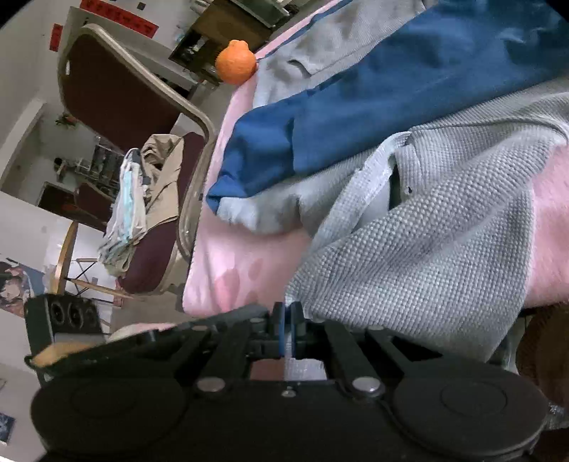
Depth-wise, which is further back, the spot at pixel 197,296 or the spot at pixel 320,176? spot at pixel 197,296
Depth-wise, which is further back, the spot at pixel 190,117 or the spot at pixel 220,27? spot at pixel 220,27
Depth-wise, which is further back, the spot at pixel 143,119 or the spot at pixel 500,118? spot at pixel 143,119
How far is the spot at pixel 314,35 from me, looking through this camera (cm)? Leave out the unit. 34.3
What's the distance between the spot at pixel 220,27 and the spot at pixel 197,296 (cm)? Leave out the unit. 229.6
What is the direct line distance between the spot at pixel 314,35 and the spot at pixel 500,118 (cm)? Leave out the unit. 35.5
